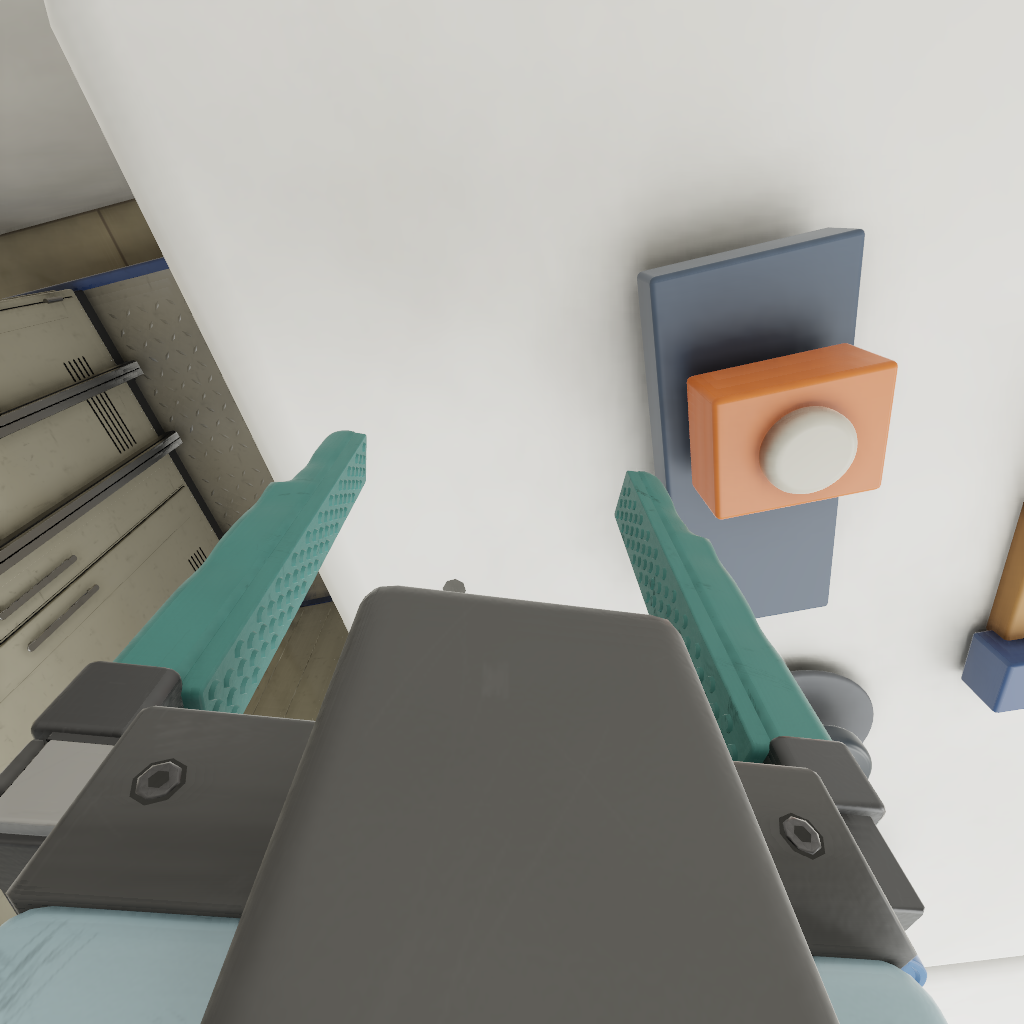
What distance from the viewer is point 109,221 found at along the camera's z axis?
101.1 centimetres

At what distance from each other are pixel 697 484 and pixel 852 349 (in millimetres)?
64

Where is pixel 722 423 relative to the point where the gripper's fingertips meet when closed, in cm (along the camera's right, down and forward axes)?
(7.0, -1.6, -0.5)

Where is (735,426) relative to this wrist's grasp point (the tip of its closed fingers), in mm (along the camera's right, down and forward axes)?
(75, -15, -4)

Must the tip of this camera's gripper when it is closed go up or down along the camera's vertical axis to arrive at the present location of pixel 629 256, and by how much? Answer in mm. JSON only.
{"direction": "up", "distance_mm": 86}

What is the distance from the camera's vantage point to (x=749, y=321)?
0.18m

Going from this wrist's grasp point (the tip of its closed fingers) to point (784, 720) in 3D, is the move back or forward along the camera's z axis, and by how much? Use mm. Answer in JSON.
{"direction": "back", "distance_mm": 84}

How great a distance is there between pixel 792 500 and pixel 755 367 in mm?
46

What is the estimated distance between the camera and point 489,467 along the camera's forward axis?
0.24 metres

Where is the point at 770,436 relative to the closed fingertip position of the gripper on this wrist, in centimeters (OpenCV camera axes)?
(8.5, -1.2, -0.6)

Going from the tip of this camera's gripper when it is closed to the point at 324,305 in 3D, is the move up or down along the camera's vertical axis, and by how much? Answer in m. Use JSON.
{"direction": "up", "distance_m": 0.070}

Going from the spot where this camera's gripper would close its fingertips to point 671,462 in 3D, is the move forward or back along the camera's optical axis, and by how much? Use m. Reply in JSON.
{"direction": "forward", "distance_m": 0.040}

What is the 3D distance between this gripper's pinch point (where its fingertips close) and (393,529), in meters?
0.11

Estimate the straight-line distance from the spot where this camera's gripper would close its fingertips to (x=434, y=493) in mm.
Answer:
87

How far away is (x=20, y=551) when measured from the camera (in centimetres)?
69.0

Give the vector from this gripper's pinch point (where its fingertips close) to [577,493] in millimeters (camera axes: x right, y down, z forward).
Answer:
(36, 3, 83)

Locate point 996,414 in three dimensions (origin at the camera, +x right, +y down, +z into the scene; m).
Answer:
(0.217, -0.044, 0.237)

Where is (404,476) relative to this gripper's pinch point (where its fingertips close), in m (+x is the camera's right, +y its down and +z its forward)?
(-0.045, -0.005, 0.076)

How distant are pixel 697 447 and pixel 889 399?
2.24 inches

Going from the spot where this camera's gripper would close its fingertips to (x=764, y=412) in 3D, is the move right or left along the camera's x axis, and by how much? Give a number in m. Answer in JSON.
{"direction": "right", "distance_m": 0.083}
